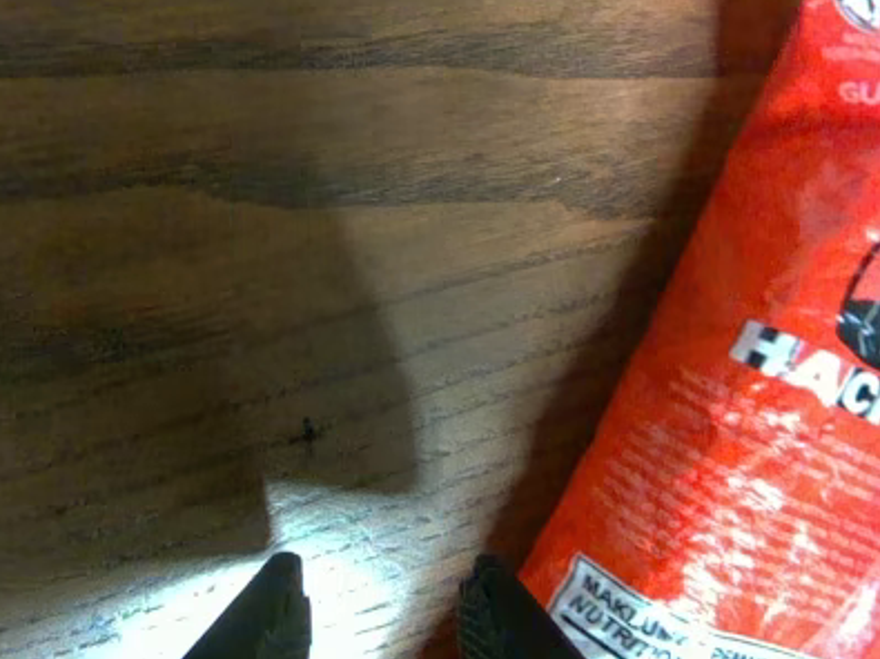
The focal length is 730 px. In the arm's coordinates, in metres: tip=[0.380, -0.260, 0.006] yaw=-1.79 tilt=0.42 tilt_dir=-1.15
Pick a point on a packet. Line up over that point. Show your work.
Packet: at (818, 381)
Going straight down, the gripper lands at: (341, 547)
Gap right in the image ≈ 0.054 m
Gap up in the image ≈ 0.028 m
Image right, in the arm's axes = (cos(yaw), sin(yaw)) = (cos(-1.79), sin(-1.79)) = (-0.217, -0.976)
Image up, in the arm's axes = (-sin(yaw), cos(yaw)) = (0.976, -0.217)
Move = gap right * image right + gap up * image up = 0.054 * (-0.217, -0.976) + 0.028 * (0.976, -0.217) = (0.016, -0.059) m
Target = tip + move = (0.380, -0.260) + (0.016, -0.059) = (0.396, -0.319) m
Distance to move = sqrt(0.016^2 + (-0.059)^2) = 0.061 m
Lined up to begin with (within 0.02 m)? 0.061 >= 0.02, so no
